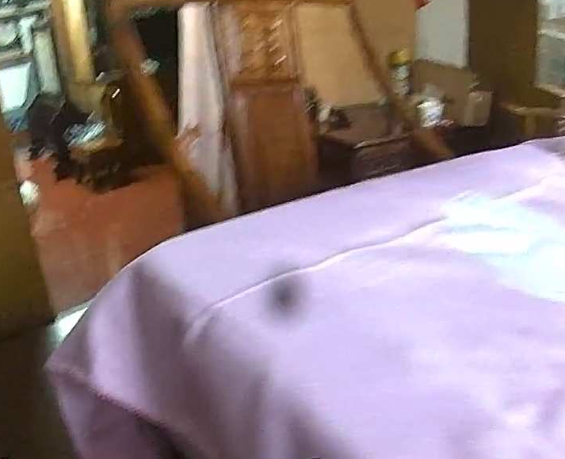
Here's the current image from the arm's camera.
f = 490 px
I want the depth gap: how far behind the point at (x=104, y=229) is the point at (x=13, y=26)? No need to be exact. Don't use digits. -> Four feet
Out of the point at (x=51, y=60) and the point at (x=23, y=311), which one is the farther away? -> The point at (x=51, y=60)
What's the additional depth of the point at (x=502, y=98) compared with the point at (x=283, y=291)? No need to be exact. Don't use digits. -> Seven feet
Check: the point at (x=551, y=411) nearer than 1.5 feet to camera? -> Yes
